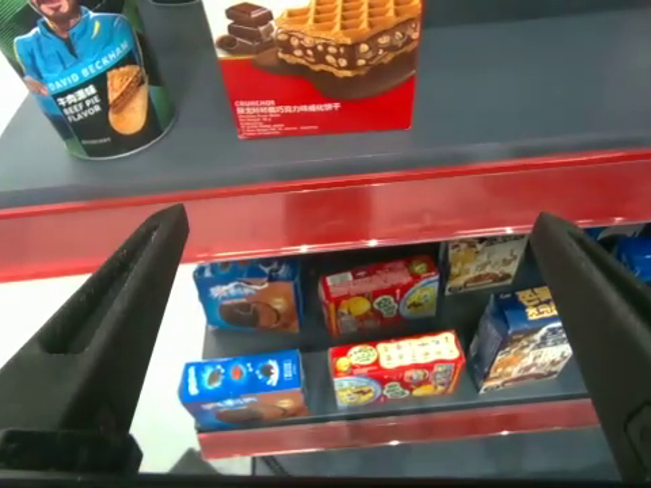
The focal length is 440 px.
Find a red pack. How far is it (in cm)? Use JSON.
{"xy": [380, 293], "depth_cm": 56.4}
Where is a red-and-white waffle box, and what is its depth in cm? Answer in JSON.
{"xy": [318, 61], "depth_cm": 21.0}
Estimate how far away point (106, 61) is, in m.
0.214
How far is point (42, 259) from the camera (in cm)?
24.3
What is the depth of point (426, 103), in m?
0.260
